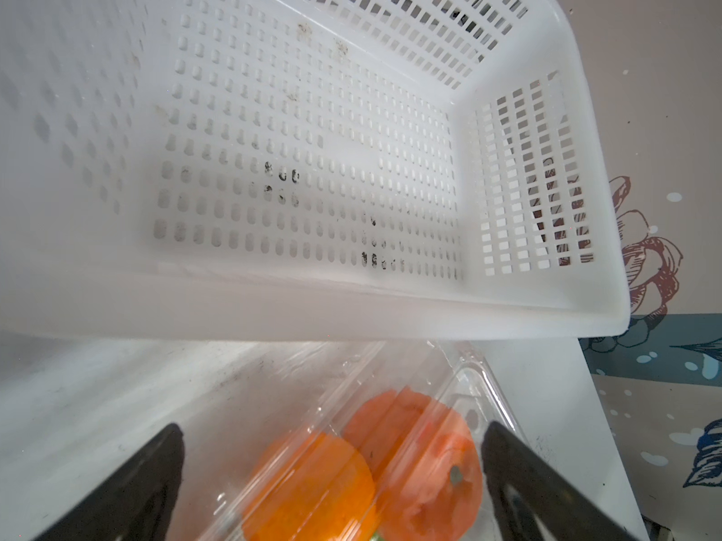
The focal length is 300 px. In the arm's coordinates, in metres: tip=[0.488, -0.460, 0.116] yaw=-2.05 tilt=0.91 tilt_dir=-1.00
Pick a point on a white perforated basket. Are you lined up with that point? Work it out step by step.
White perforated basket: pixel (268, 170)
Spot straight below the gripper: (242, 402)
Error right in the picture ≈ 0.005 m
Error up in the picture ≈ 0.138 m
Picture right, in the arm's axes = (cos(yaw), sin(yaw)) = (cos(-2.05), sin(-2.05)) = (-0.461, -0.887)
Picture up, in the arm's axes = (-sin(yaw), cos(yaw)) = (0.887, -0.461)
Move = error right · picture right + error up · picture up = 0.005 · (-0.461, -0.887) + 0.138 · (0.887, -0.461) = (0.120, -0.068) m
Target = tip + move = (0.488, -0.460) + (0.120, -0.068) = (0.608, -0.528) m
Length of the move = √(0.120² + (-0.068)²) = 0.138 m
Lined up (within 0.02 m)? 0.138 ≥ 0.02, so no
